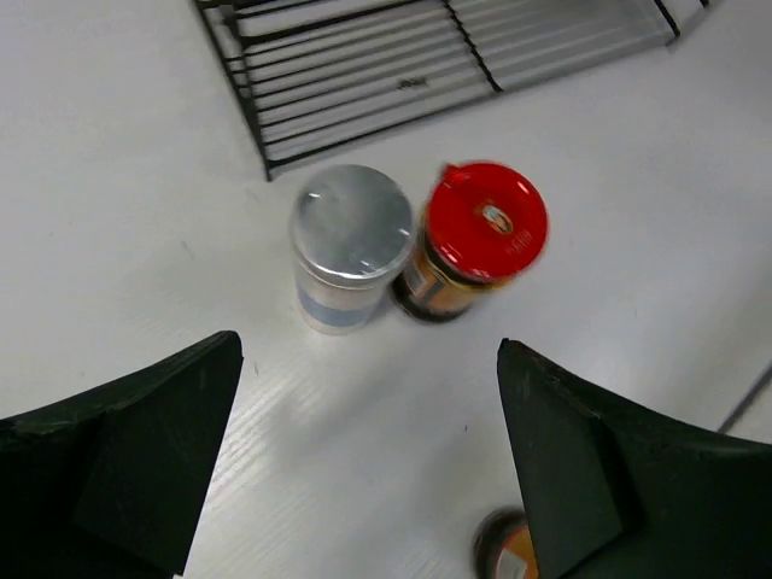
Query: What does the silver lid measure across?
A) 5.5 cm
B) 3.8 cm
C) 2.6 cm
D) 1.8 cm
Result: A)
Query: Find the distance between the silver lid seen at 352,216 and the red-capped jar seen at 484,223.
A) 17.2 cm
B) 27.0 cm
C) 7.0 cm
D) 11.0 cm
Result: C)
